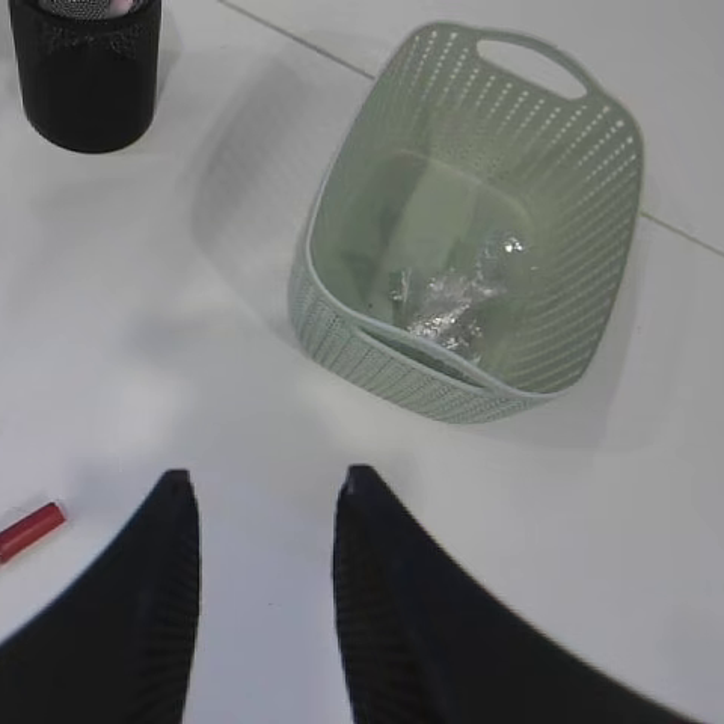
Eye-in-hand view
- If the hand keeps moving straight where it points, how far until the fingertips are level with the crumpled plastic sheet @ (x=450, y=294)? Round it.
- Approximately 28 centimetres
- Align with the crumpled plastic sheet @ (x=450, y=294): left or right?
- Right
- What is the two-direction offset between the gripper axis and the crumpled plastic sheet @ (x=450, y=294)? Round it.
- Right 11 centimetres, down 8 centimetres
